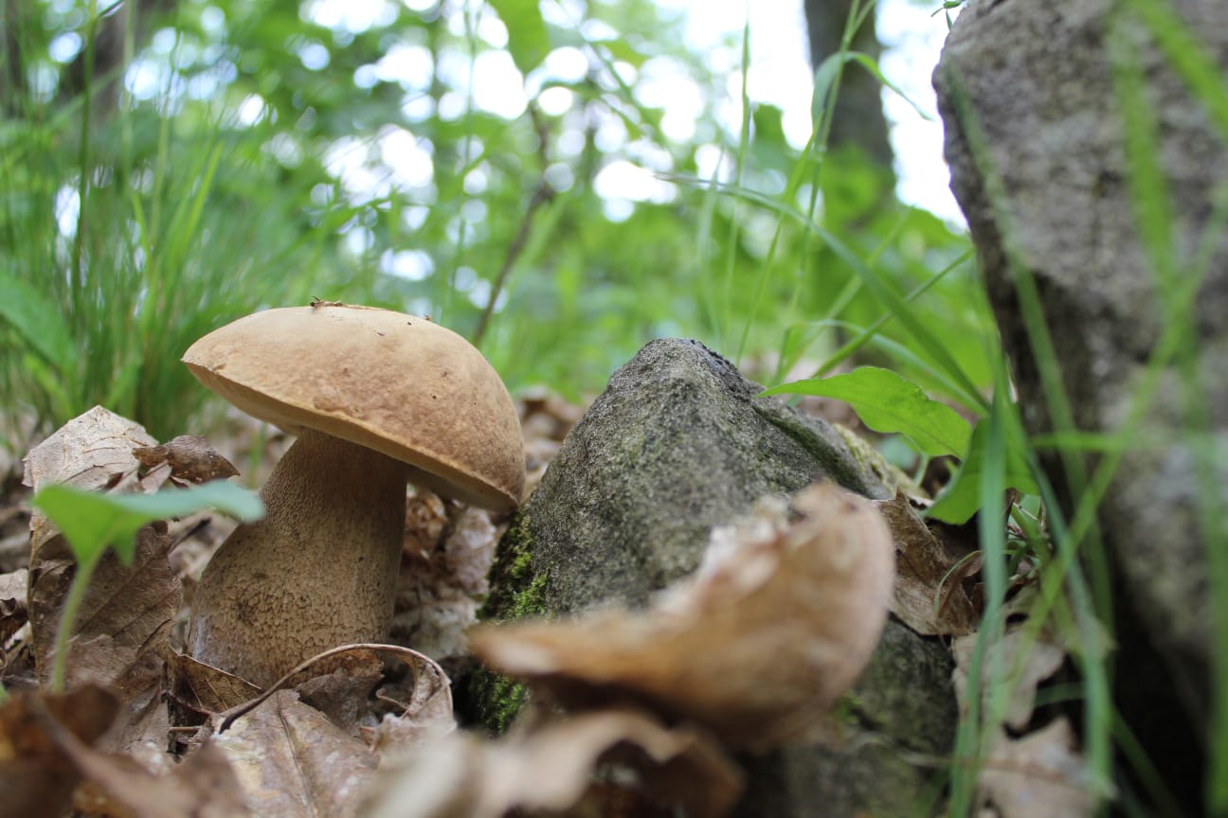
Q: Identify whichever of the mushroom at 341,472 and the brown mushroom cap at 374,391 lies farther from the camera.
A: The mushroom sits farther back.
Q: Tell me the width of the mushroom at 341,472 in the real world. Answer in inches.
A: I'd estimate 4.4in.
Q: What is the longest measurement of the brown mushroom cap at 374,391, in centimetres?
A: around 9.7cm
